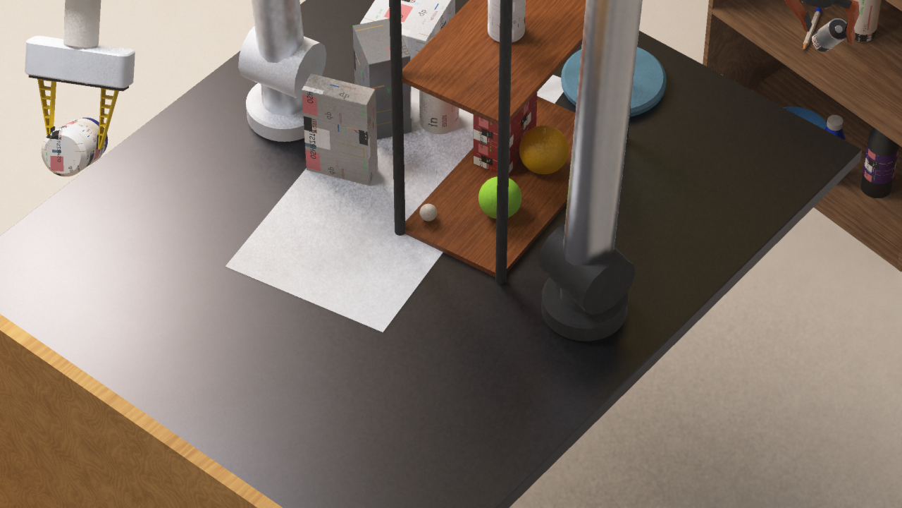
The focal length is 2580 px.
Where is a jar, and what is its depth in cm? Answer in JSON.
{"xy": [72, 147], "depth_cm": 342.2}
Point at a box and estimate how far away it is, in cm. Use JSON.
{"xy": [340, 129], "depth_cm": 386.4}
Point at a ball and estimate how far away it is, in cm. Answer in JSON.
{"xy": [428, 212], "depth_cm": 384.9}
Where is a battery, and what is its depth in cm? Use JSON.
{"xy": [829, 35], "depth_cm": 368.5}
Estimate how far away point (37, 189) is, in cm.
504.5
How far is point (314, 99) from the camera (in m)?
3.836
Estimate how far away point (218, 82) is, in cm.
408.9
